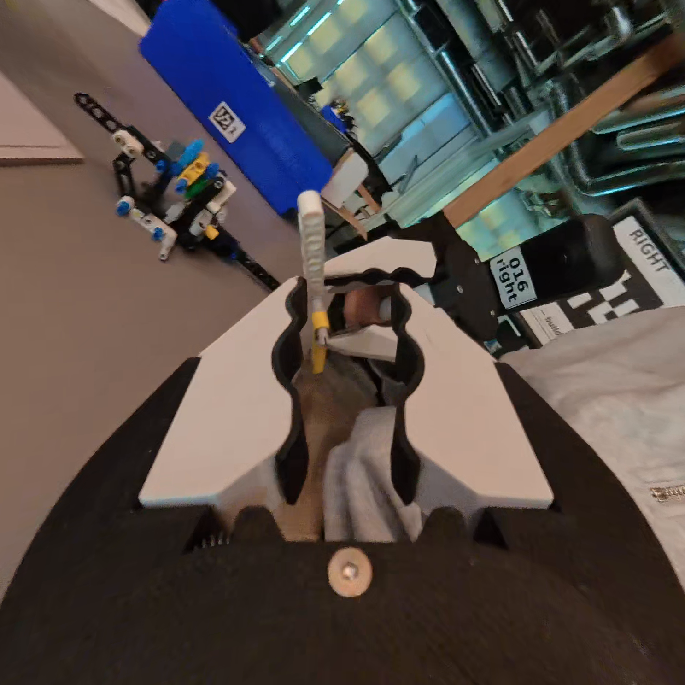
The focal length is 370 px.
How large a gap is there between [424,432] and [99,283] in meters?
0.19

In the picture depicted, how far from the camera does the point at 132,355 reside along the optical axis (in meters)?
0.18

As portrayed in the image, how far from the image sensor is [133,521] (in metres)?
0.06

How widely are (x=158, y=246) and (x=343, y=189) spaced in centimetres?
38.2

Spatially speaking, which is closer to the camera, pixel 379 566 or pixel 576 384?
pixel 379 566

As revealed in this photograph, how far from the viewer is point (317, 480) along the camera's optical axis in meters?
0.25

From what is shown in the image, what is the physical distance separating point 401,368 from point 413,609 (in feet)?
0.24

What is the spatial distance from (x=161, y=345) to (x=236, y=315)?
0.08 m

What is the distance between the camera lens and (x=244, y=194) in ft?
1.51

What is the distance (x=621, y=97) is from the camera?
232.4cm

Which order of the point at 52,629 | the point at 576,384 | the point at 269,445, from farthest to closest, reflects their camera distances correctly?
the point at 576,384 → the point at 269,445 → the point at 52,629

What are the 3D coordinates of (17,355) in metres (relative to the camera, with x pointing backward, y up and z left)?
(-0.140, -0.004, 0.118)

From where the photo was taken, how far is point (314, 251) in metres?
0.14

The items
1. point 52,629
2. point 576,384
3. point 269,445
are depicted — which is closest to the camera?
point 52,629

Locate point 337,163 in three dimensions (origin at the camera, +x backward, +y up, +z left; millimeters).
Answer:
(-532, 267, 5)

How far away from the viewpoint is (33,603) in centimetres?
5.4

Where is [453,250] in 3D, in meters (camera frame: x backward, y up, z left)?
(-0.251, 0.065, -0.078)

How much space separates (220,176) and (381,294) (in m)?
0.14

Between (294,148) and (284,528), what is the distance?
0.46m

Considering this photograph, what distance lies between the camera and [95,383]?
15.9cm

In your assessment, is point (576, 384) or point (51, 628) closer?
point (51, 628)

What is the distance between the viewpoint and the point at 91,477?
0.07 meters
